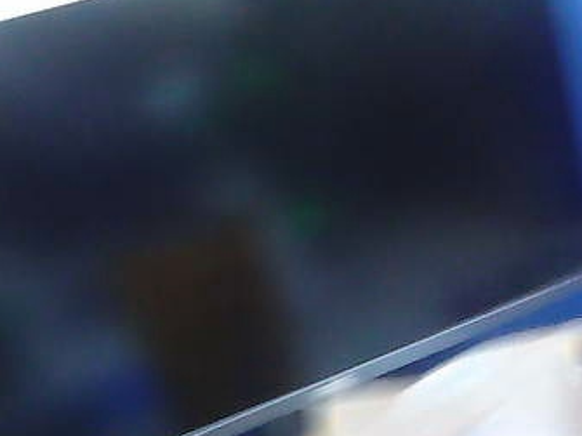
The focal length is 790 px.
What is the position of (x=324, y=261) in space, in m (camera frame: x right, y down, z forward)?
(0.027, 0.036, 0.653)

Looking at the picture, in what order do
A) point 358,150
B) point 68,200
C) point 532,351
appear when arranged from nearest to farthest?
point 532,351 → point 68,200 → point 358,150

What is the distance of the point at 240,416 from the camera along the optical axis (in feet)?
2.11

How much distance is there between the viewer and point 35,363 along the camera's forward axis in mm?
577

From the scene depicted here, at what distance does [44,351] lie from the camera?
57.8 centimetres

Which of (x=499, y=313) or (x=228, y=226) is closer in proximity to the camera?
(x=228, y=226)

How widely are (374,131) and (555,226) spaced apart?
198mm

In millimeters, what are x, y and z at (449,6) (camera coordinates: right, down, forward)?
(129, -175, 665)

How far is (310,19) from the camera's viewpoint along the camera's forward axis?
623 millimetres

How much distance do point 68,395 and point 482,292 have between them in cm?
36.3

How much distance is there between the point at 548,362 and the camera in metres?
0.44

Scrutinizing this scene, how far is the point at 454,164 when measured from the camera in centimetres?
68.6

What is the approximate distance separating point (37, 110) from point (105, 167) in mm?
64

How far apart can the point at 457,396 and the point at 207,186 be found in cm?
25.4

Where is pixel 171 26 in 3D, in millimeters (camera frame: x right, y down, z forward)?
(-90, -144, 583)

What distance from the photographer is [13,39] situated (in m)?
0.54

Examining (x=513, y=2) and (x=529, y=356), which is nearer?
(x=529, y=356)

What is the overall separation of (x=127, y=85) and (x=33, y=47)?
7.2 cm

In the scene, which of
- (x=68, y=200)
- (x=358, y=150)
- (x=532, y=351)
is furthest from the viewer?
(x=358, y=150)

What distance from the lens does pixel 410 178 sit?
2.208 feet

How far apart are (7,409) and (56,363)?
48mm

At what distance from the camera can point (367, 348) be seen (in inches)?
26.68
